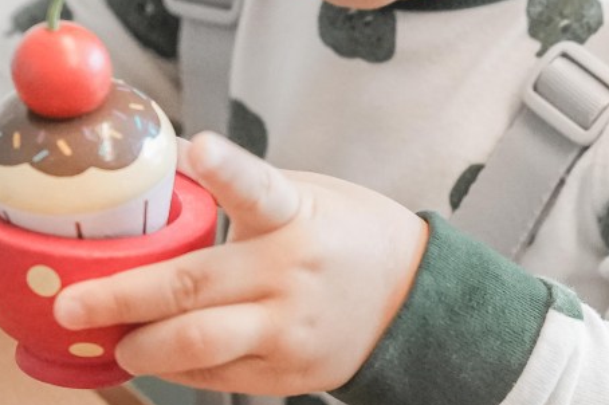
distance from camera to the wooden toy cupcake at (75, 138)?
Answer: 68.9 centimetres
